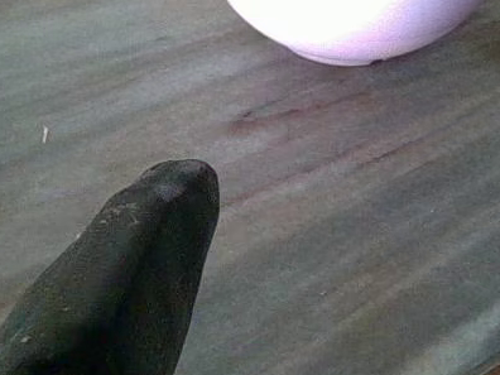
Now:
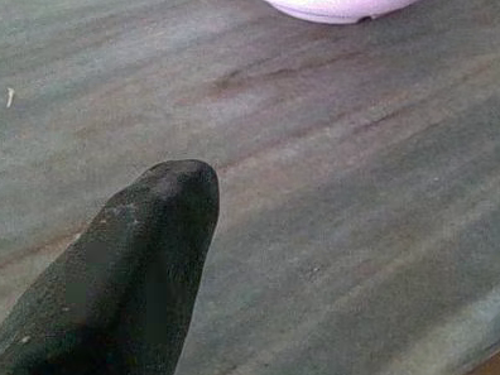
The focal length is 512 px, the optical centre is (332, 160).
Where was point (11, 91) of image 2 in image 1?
[46, 129]
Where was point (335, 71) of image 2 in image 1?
[340, 111]
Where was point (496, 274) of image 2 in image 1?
[486, 298]
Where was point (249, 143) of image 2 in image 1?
[262, 177]
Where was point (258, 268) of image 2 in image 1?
[271, 291]
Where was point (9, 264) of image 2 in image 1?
hidden
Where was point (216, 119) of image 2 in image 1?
[232, 155]
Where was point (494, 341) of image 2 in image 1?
[484, 359]
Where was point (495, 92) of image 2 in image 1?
[487, 131]
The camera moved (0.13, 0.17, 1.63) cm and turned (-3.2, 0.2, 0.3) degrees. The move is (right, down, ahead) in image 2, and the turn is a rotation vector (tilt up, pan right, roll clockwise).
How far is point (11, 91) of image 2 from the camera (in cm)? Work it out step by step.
In image 1: (46, 129)
Lens distortion: small
Without the rotation = (46, 129) rotated by (3.2, -0.2, -0.3) degrees = (42, 102)
Shift in x = 42 - 11 = 31 px
Pixels from centre = 42 - 332 = -290 px
Depth = (focal length · move right - pixels from centre · move ahead) / shift = (512 · 0.13 - (-290) · 1.63) / 31 = (66.56 - (-472.7)) / 31 = 539.26 / 31 = 17.4 cm
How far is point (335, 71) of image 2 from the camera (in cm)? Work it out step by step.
In image 1: (340, 111)
Lens distortion: small
Without the rotation = (340, 111) rotated by (3.2, -0.2, -0.3) degrees = (338, 82)
Shift in y = 82 - 71 = 11 px
Pixels from centre = 82 - 160 = -78 px
Depth = (focal length · move down - pixels from centre · move ahead) / shift = (512 · 0.17 - (-78) · 1.63) / 11 = (87.04 - (-127.14)) / 11 = 214.18 / 11 = 19.5 cm
